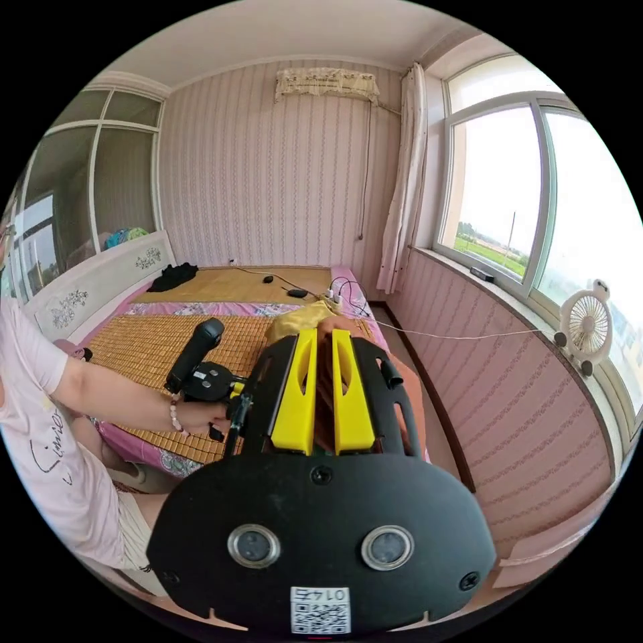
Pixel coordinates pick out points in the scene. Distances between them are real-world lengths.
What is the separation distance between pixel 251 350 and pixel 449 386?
4.162 ft

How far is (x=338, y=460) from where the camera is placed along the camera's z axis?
1.86 inches

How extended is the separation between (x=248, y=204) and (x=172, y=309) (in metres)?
1.252

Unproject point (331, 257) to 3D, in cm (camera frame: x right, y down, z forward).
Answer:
(9.3, -75.6, 196.2)

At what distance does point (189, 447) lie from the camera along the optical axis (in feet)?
1.451

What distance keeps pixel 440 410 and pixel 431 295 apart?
888 mm

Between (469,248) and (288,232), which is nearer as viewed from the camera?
(469,248)

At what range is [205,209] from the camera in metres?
1.557

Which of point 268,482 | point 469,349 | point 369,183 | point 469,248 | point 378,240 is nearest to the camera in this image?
point 268,482

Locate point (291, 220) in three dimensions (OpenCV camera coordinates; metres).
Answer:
(-0.314, -1.084, 1.714)

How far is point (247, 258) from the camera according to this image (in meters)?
1.923

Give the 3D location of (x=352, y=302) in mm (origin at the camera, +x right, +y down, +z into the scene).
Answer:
(209, -173, 1292)

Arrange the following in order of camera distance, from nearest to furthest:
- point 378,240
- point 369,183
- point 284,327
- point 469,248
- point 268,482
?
point 268,482
point 284,327
point 469,248
point 369,183
point 378,240

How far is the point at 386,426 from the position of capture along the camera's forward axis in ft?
0.200

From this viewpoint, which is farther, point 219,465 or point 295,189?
point 295,189

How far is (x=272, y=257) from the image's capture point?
1932 millimetres

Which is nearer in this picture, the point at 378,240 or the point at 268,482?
the point at 268,482

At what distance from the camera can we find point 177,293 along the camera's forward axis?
1334 mm

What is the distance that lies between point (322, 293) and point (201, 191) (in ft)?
5.637

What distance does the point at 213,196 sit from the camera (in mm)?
1485

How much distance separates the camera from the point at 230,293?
1.343m

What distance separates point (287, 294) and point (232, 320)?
0.462m

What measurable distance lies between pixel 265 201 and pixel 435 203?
5.241 feet
